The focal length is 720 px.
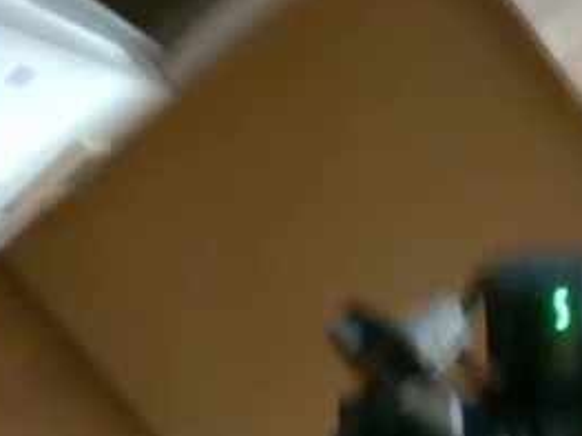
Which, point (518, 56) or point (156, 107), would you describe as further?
point (518, 56)

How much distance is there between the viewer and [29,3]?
429 millimetres

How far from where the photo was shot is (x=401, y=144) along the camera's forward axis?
106.3 centimetres

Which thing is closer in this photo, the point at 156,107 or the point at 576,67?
the point at 156,107

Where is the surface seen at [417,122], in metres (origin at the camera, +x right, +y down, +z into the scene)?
(0.171, -0.131, 1.061)

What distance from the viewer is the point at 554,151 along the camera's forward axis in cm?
107.7

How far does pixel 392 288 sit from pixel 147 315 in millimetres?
367

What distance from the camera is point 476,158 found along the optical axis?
1.07 meters

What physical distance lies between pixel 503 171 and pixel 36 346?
0.70 meters

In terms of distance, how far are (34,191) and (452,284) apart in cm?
60.6

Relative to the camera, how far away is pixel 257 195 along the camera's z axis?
1.06 meters

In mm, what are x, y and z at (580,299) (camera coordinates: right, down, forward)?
(150, 44, 400)

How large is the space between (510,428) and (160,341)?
744 millimetres

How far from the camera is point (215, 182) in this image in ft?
3.46

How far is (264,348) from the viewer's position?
3.540 ft

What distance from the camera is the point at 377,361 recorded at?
372 mm

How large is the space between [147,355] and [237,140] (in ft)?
1.15

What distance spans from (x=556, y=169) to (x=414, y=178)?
0.20 meters

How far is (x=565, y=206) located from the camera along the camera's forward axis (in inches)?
42.77

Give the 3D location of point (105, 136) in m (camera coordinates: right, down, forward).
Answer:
(-0.240, -0.105, 0.912)
